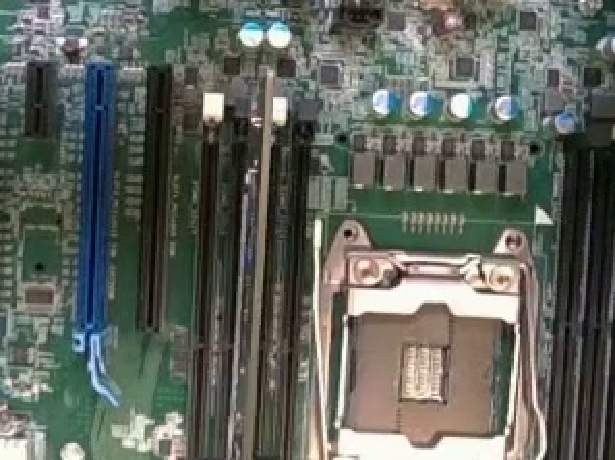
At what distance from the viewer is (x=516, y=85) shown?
29.5 centimetres

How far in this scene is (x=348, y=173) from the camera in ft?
0.940

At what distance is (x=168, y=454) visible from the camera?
0.919 feet

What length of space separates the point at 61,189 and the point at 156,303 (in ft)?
0.170

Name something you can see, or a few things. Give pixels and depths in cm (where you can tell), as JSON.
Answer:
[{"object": "board", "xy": [30, 305], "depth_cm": 27.3}, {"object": "ram", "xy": [257, 293]}, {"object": "socket", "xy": [419, 378], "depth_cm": 29.0}]

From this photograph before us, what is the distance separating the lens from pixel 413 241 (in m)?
0.291

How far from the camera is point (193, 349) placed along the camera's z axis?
0.914 ft

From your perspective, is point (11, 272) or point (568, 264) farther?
point (568, 264)

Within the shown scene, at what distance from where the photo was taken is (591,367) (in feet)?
0.967

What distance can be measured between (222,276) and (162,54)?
0.079 metres

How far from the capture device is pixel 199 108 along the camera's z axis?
0.280 m

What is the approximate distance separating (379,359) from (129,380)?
87 mm

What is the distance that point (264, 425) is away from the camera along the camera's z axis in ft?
0.927

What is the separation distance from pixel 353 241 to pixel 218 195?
0.161 feet

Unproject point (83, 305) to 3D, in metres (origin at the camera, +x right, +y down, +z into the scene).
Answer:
(-0.075, 0.026, 0.267)

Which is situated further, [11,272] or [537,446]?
[537,446]

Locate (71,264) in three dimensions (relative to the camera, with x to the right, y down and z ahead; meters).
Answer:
(-0.082, 0.012, 0.275)
